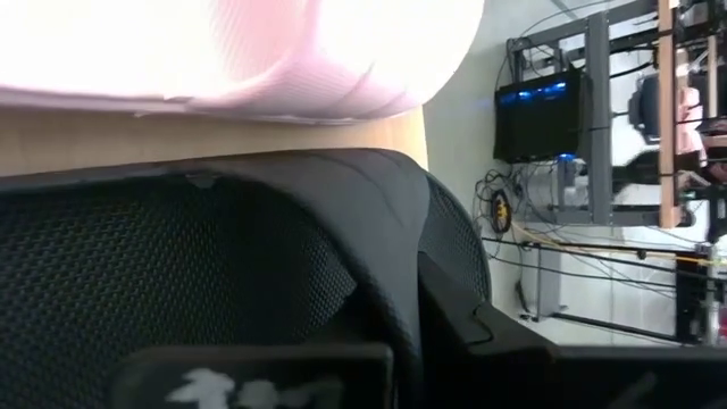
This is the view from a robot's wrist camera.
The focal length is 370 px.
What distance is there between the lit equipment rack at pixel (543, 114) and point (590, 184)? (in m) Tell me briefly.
roughly 0.49m
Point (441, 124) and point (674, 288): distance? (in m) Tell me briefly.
The distance is about 1.68m.
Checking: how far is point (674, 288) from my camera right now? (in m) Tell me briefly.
Somewhere near 2.10m.
